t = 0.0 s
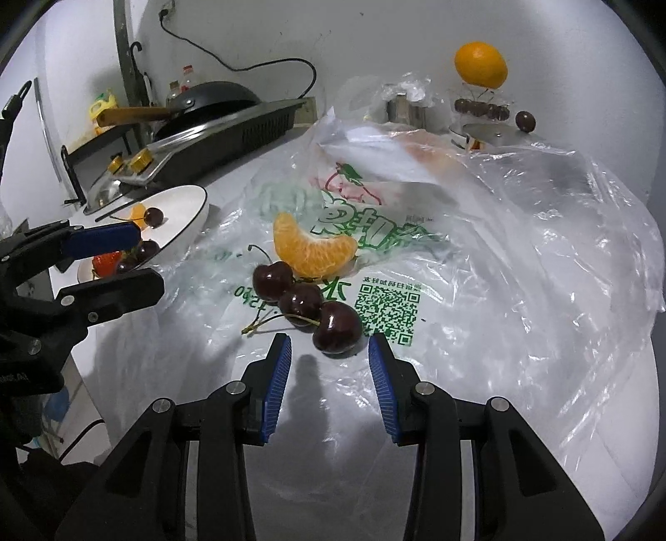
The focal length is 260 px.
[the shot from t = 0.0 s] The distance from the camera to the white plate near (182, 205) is 28.4 cm.
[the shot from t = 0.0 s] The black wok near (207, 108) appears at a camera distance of 42.3 cm.
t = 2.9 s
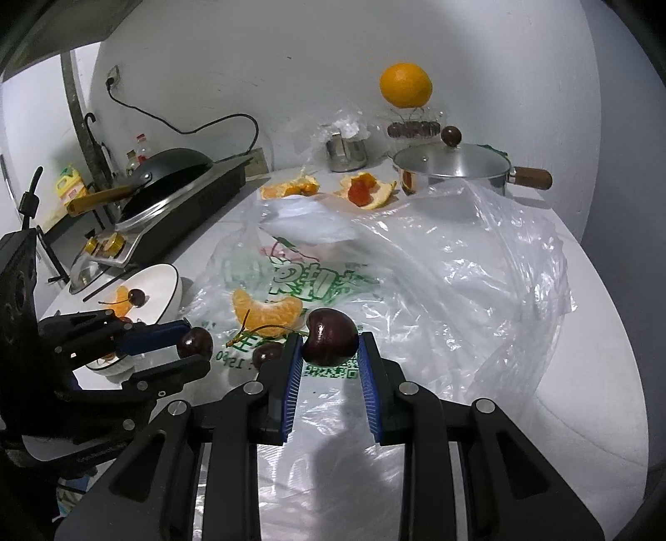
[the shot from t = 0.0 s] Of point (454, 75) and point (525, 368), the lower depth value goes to point (525, 368).
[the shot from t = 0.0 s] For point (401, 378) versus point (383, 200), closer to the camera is point (401, 378).
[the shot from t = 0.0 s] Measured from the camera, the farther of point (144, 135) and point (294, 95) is point (144, 135).
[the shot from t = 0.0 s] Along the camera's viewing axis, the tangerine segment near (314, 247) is 17.5 cm out.
